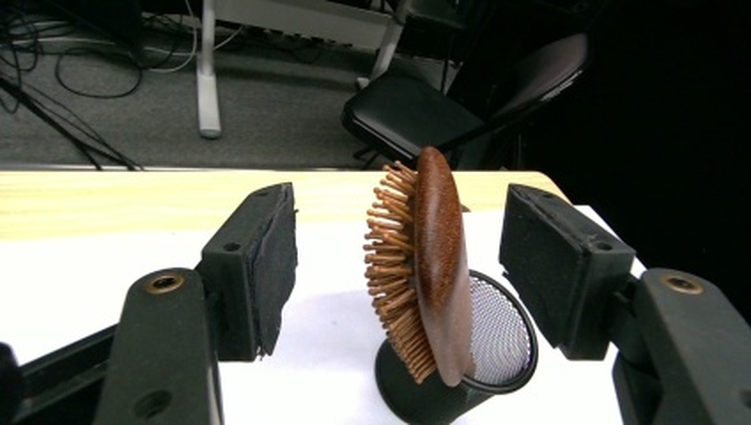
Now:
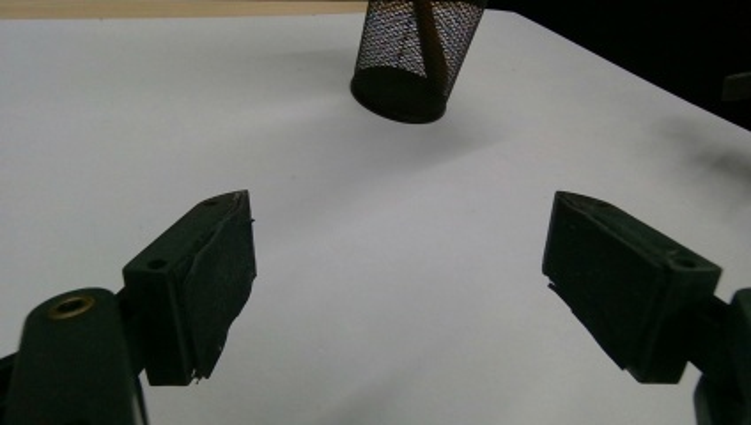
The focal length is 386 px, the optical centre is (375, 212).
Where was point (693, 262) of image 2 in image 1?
on the gripper
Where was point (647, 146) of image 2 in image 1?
out of view
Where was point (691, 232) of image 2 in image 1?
out of view
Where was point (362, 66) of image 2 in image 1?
[387, 363]
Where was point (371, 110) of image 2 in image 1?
[385, 401]
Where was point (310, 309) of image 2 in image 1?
out of view
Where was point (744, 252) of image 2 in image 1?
out of view
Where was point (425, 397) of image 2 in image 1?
out of view
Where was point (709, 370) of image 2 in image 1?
on the gripper
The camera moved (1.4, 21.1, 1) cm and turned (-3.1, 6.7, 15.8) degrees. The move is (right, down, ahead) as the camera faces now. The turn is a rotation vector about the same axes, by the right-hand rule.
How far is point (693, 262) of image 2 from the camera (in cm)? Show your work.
Same point in image 1: it moves with the camera, so can't triangulate
Estimated depth ≈ 6.9 cm
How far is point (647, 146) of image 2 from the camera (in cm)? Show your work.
Same point in image 1: out of view, so can't triangulate
Estimated depth ≈ 38.0 cm
